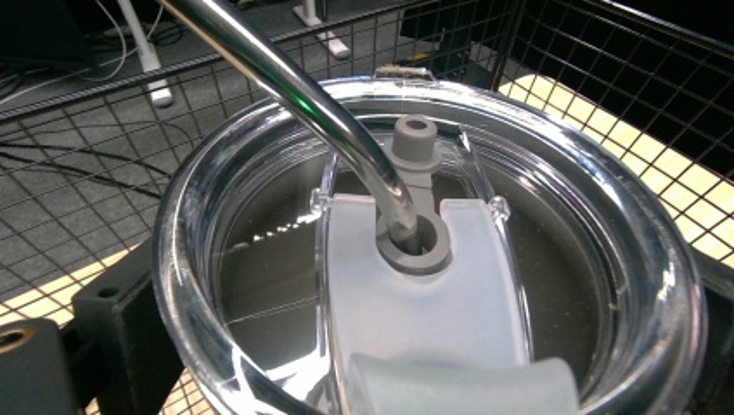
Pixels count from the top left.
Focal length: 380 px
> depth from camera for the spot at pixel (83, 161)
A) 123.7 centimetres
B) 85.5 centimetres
A) 123.7 centimetres
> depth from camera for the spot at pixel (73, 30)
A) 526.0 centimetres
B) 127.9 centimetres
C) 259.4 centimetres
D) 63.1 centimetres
B) 127.9 centimetres
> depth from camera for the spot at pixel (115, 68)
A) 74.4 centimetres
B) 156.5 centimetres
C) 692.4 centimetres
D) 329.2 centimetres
B) 156.5 centimetres
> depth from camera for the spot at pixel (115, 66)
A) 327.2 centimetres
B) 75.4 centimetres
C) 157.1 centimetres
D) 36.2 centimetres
C) 157.1 centimetres
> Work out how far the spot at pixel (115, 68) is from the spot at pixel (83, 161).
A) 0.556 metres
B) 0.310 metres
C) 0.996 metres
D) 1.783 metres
A) 0.556 metres
